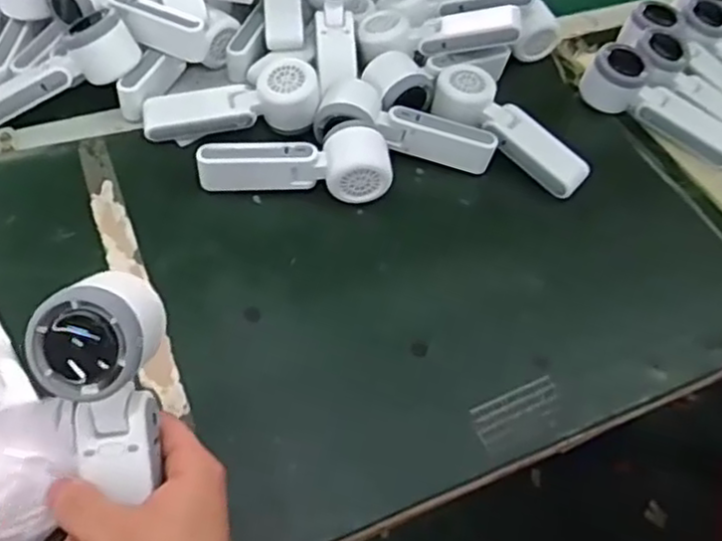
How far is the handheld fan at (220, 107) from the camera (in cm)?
65.4
